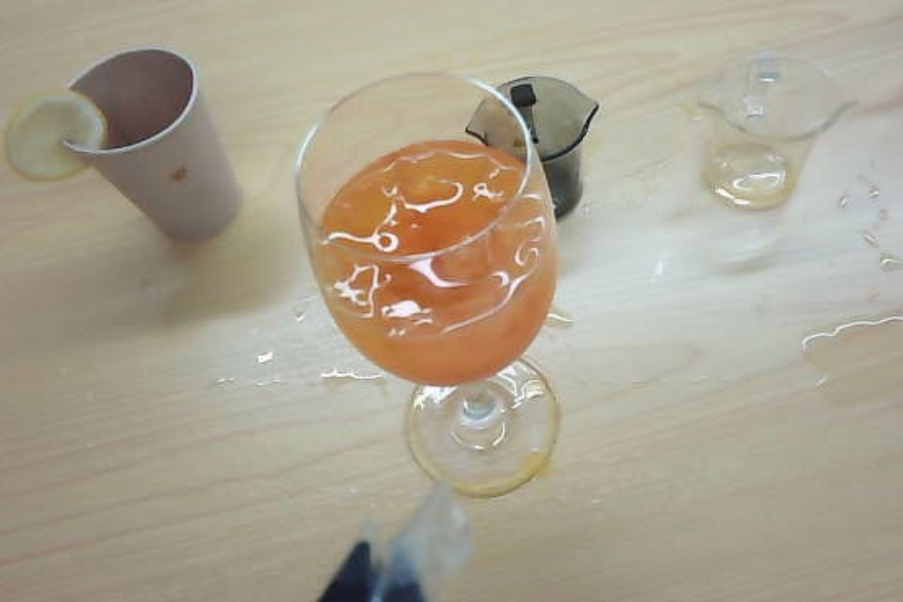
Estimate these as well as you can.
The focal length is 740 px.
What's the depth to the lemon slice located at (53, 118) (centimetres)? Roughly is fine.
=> 36 centimetres
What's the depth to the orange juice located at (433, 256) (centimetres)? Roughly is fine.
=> 20 centimetres
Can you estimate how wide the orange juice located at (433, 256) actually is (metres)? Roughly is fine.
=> 0.07 metres
